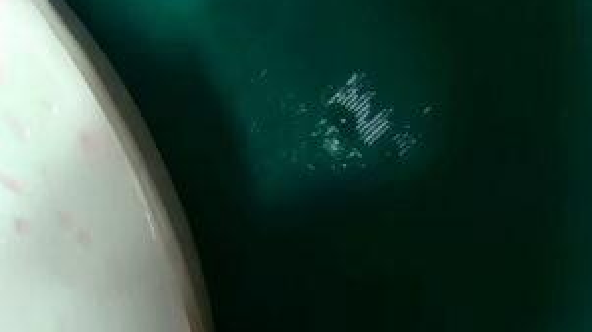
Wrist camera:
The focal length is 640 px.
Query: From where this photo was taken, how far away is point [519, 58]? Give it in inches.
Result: 3.2 inches
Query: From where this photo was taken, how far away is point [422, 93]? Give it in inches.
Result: 3.3 inches
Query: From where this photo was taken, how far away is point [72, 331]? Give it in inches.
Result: 3.8 inches
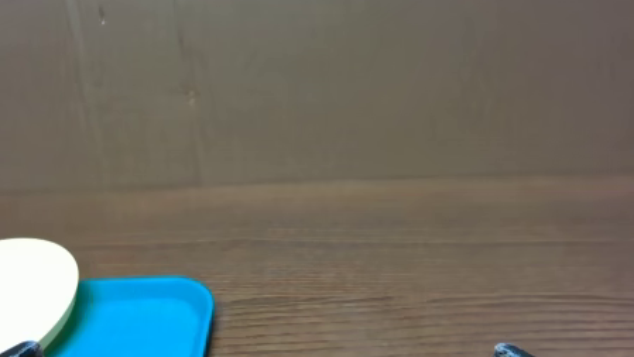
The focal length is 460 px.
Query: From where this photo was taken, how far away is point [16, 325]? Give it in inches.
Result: 14.0 inches
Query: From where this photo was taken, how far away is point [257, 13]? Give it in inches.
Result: 21.7 inches
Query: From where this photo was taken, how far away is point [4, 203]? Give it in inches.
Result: 23.5 inches
